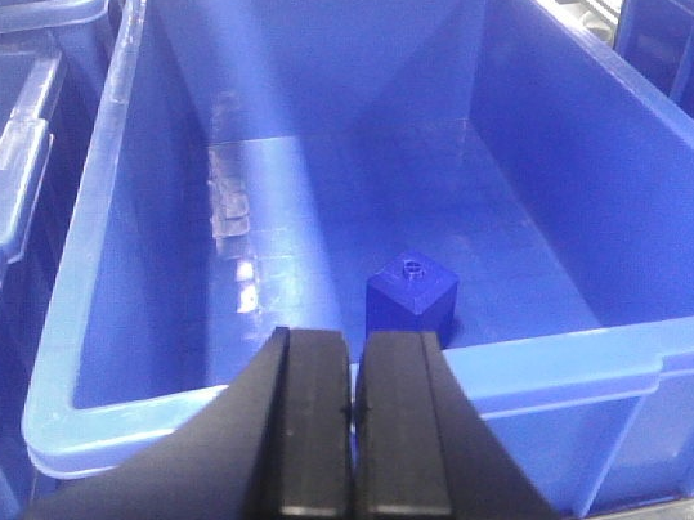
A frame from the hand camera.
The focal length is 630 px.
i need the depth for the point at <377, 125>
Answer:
Approx. 26.8 inches
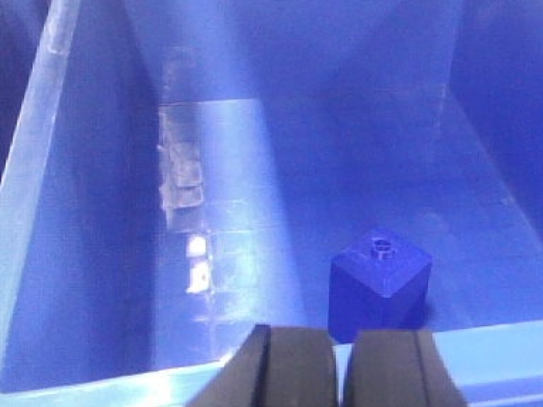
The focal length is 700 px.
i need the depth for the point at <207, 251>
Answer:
Approx. 20.4 inches
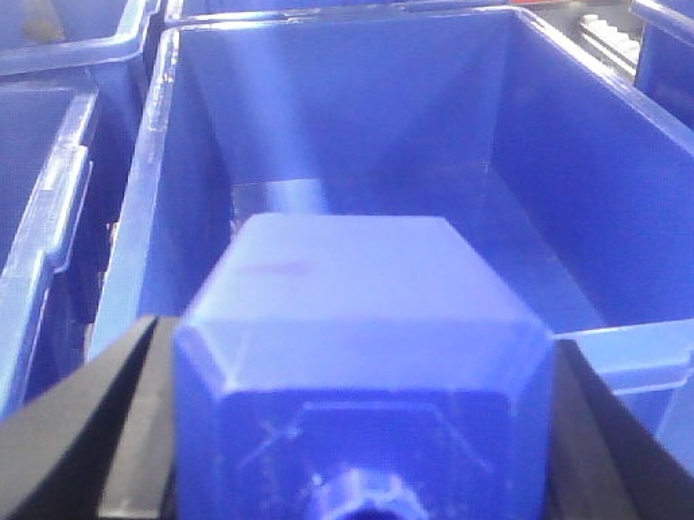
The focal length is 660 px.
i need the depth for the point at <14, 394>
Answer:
Approx. 10.6 inches
